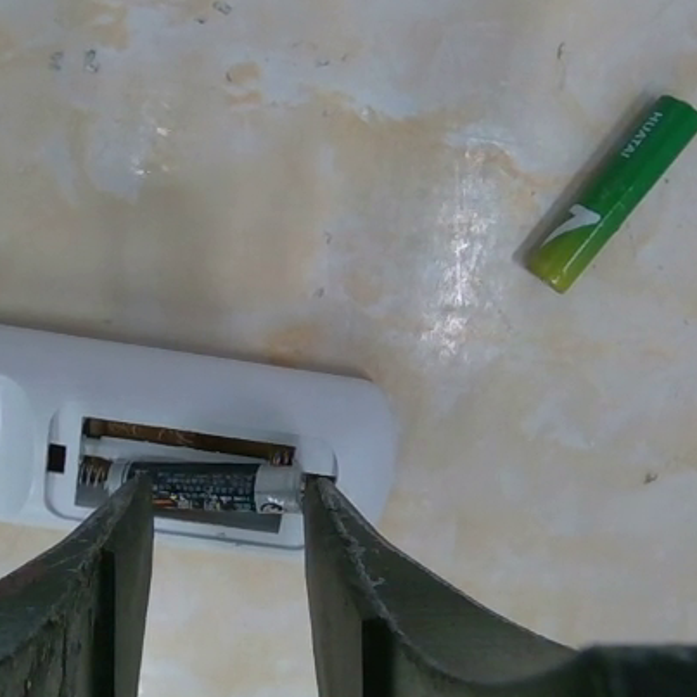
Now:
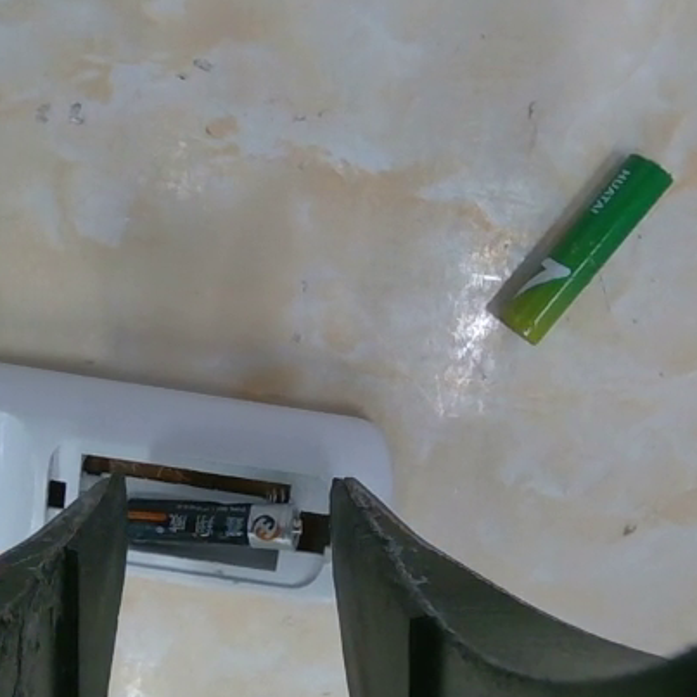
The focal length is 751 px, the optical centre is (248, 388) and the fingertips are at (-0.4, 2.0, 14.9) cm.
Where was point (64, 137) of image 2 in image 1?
[79, 86]
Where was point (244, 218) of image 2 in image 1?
[266, 169]
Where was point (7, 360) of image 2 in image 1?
[10, 322]
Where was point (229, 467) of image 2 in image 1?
[233, 430]
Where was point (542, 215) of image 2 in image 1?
[570, 160]
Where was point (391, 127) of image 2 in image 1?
[417, 70]
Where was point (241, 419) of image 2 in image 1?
[249, 382]
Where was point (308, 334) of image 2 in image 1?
[331, 288]
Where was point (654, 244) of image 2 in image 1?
[682, 189]
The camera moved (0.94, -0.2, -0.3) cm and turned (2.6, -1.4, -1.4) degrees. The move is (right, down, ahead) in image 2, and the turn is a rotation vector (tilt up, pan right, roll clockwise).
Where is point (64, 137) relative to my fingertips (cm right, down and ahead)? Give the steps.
In image 1: (79, 86)
Lens distortion: small
With the camera's turn undone = (79, 86) rotated by (-2.6, 1.4, 1.4) degrees = (108, 123)
Shift in x = 108 − 64 = 44 px
Pixels from centre = 108 − 248 = -140 px
Depth = (focal length × move right − pixels from centre × move ahead) ÷ shift = (751 × 0.94 − (-140) × (-0.3)) ÷ 44 = (705.94 − 42) ÷ 44 = 663.94 ÷ 44 = 15.1 cm
Right of the camera = (x − centre x) × depth ÷ focal length = (64 − 248) × 15.1 ÷ 751 = -3.7 cm
Down from the camera = (y − centre y) × depth ÷ focal length = (137 − 388) × 15.1 ÷ 751 = -5.0 cm
Offset = (right, down, depth) − fingertips = (-3.7, -5.0, 15.1) − (-0.4, 2.0, 14.9) = (-3.3, -7.0, 0.2) cm
Is that point where the fingertips would close? no
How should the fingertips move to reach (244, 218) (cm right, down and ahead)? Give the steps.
In image 1: (266, 169)
Lens distortion: small
With the camera's turn undone = (266, 169) rotated by (-2.6, 1.4, 1.4) degrees = (289, 206)
Shift in x = 289 − 244 = 45 px
Pixels from centre = 289 − 248 = 41 px
Depth = (focal length × move right − pixels from centre × move ahead) ÷ shift = (751 × 0.94 − 41 × (-0.3)) ÷ 45 = (705.94 − (-12.3)) ÷ 45 = 718.24 ÷ 45 = 16.0 cm
Right of the camera = (x − centre x) × depth ÷ focal length = (244 − 248) × 16.0 ÷ 751 = -0.1 cm
Down from the camera = (y − centre y) × depth ÷ focal length = (218 − 388) × 16.0 ÷ 751 = -3.6 cm
Offset = (right, down, depth) − fingertips = (-0.1, -3.6, 16.0) − (-0.4, 2.0, 14.9) = (0.3, -5.6, 1.1) cm
Is that point where the fingertips would close? no
